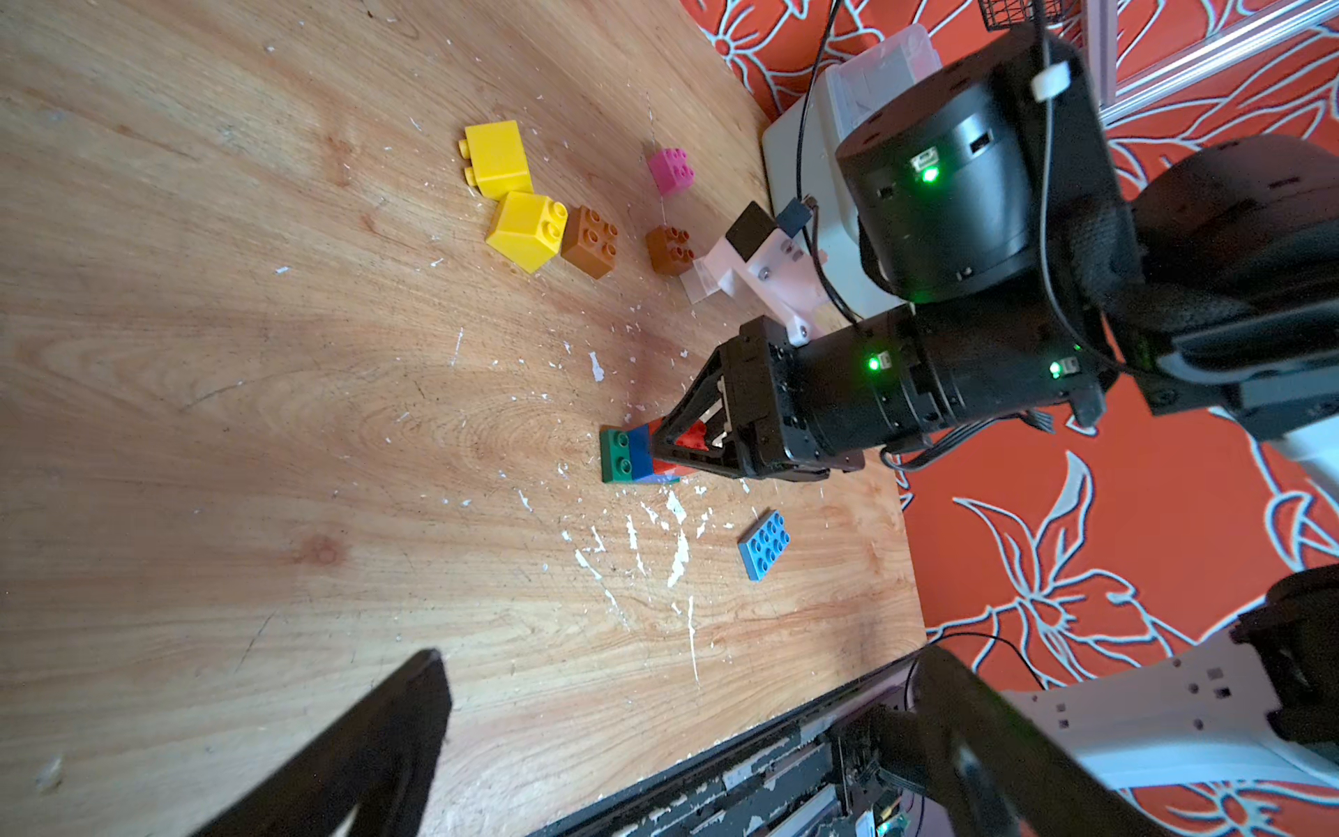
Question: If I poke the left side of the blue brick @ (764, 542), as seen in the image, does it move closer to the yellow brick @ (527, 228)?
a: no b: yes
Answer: a

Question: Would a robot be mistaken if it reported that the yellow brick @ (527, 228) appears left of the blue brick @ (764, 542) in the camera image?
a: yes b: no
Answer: b

